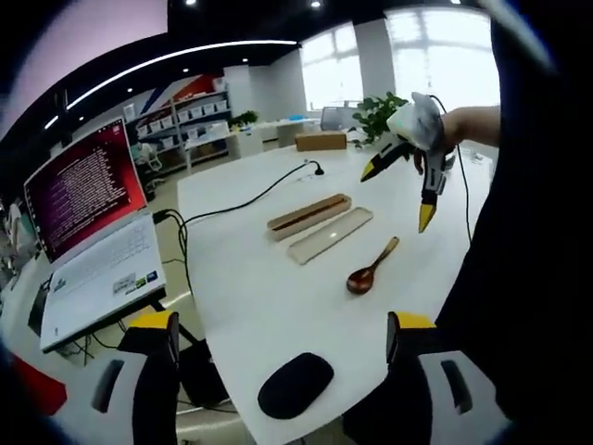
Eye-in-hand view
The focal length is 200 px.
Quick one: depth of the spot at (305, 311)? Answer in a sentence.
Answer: Along the camera's viewing axis, the spot at (305, 311) is 281 millimetres out.
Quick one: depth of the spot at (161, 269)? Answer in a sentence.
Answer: Along the camera's viewing axis, the spot at (161, 269) is 228 millimetres out.
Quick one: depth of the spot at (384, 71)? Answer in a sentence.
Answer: Along the camera's viewing axis, the spot at (384, 71) is 1921 millimetres out.
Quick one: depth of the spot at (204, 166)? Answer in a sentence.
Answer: Along the camera's viewing axis, the spot at (204, 166) is 3955 millimetres out.
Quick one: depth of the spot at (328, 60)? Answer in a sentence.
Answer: Along the camera's viewing axis, the spot at (328, 60) is 2718 millimetres out.
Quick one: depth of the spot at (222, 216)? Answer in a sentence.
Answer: Along the camera's viewing axis, the spot at (222, 216) is 559 millimetres out.
